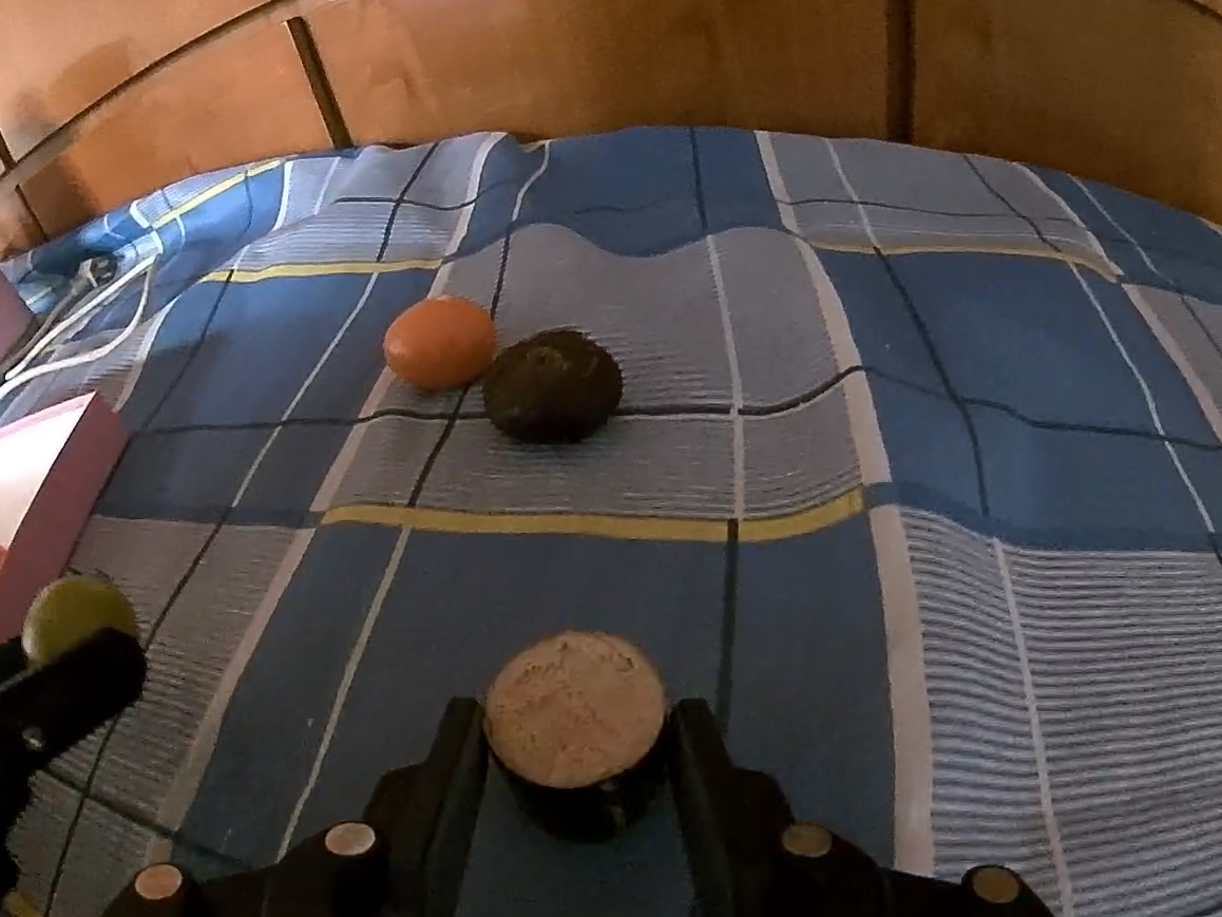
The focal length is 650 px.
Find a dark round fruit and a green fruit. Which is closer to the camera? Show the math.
Dark round fruit: pixel (551, 385), depth ~ 18.6 cm
Green fruit: pixel (71, 609), depth ~ 11.7 cm
Compare the depths: 11.7 < 18.6
Closer to the camera: green fruit
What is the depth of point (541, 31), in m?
0.312
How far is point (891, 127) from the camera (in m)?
0.322
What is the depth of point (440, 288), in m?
0.272
